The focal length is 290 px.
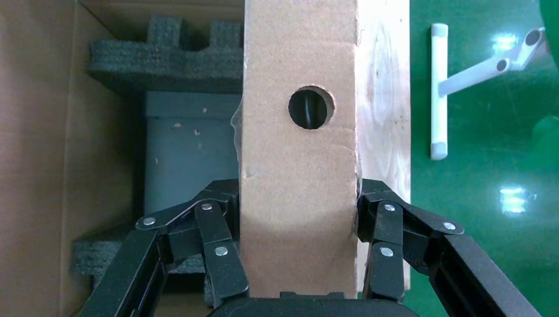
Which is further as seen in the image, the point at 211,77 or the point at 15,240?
the point at 211,77

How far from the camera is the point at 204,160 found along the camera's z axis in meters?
0.457

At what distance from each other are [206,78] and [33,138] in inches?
8.00

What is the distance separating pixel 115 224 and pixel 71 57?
0.803ft

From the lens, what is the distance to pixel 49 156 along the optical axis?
313 mm

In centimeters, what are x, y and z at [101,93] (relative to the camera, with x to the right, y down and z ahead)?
(-25.4, -9.6, 40.2)

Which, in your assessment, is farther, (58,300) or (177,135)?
(177,135)

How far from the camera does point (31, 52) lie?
0.289 m

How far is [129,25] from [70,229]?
0.284 meters

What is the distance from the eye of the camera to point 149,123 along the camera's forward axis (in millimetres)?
445

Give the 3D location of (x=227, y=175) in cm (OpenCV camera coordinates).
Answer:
(-8.6, 2.2, 46.3)

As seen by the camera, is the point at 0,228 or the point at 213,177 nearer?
the point at 0,228

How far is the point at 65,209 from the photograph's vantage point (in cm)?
33.8

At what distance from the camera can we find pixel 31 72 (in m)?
0.289

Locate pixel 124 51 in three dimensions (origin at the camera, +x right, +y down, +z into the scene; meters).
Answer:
(-0.200, -0.140, 0.363)

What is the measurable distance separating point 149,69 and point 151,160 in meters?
0.145

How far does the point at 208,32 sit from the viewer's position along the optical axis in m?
0.408

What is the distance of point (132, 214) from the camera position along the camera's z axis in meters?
0.491

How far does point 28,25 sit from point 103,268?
27.9cm

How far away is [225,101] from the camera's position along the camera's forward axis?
0.446 metres

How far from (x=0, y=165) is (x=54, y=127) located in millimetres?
74
